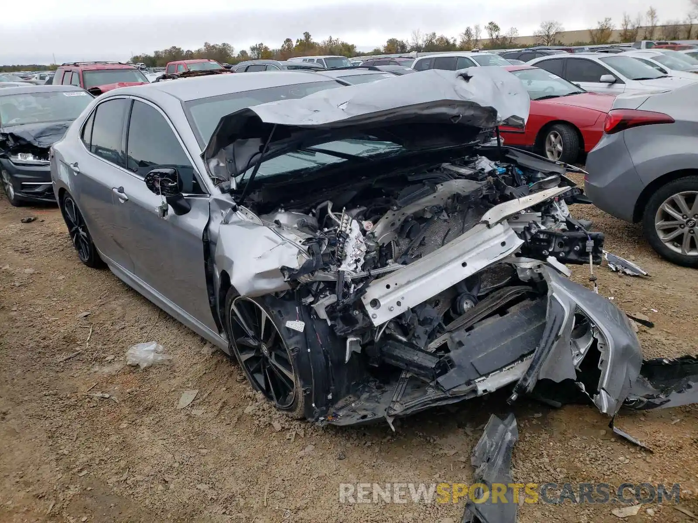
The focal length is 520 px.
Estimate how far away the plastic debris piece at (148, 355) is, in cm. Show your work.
Endpoints: (126, 363), (171, 355)
Real span: about 32.2 cm
Span in pixels = sqrt((171 - 126)^2 + (363 - 355)^2) = 46 px
Distance from the camera = focal length * real span / span in pixels = 520 * 32.2 / 46 = 364.0 cm
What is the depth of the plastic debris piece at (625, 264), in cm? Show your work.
Endpoints: (603, 256), (649, 276)
Real span: about 40.9 cm
Span in pixels = sqrt((649 - 603)^2 + (276 - 256)^2) = 50 px
Distance from the camera = focal length * real span / span in pixels = 520 * 40.9 / 50 = 425.4 cm
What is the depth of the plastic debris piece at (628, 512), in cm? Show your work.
Endpoints: (611, 513), (640, 508)
Real span: about 12.5 cm
Span in pixels = sqrt((640 - 611)^2 + (513 - 508)^2) = 29 px
Distance from the camera = focal length * real span / span in pixels = 520 * 12.5 / 29 = 224.1 cm
